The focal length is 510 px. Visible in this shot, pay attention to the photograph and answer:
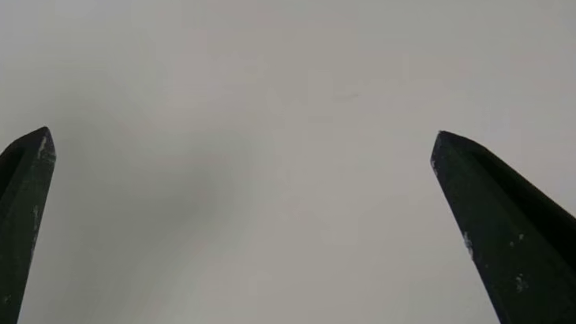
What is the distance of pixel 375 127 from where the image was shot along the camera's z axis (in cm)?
32.9

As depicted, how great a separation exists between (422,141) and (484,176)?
0.708 feet

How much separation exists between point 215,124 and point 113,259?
115mm

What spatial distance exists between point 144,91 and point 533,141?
9.76 inches

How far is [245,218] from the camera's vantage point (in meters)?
0.327

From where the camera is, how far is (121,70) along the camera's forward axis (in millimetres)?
362

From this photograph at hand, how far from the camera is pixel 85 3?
0.378 meters

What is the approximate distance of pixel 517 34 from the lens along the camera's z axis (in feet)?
1.080

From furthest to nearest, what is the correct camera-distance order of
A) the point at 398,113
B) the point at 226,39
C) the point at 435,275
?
the point at 226,39
the point at 398,113
the point at 435,275

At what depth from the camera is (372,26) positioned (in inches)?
13.48

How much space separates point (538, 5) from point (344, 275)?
0.656 feet

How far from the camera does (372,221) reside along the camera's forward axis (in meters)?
0.317

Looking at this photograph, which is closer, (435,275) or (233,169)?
(435,275)

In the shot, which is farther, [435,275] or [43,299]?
[43,299]

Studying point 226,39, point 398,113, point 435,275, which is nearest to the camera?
point 435,275

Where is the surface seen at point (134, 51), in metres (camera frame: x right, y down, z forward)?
(-0.113, -0.082, 0.363)

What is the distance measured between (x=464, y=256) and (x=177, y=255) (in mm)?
173

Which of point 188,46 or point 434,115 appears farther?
point 188,46

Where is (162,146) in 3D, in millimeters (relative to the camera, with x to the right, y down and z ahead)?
(-88, -11, 345)

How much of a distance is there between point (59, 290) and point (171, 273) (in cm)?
8.4

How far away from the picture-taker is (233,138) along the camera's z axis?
33.9 cm

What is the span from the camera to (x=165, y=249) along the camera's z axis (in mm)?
330

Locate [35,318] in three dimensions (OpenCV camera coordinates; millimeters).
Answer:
(-176, 109, 331)
